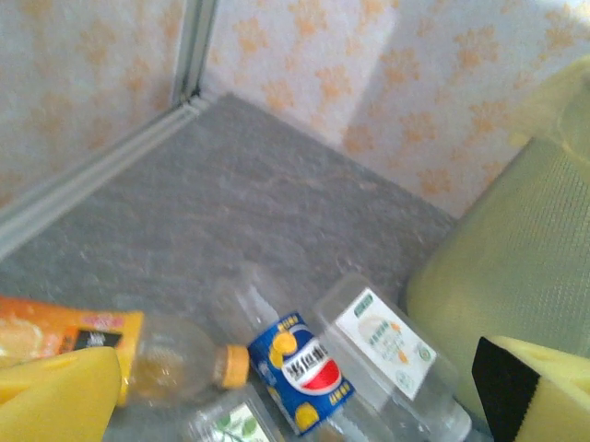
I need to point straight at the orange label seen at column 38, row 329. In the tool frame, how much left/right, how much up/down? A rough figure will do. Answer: Left 16 centimetres, then down 8 centimetres.
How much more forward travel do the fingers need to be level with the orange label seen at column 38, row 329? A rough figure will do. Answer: 10 centimetres.
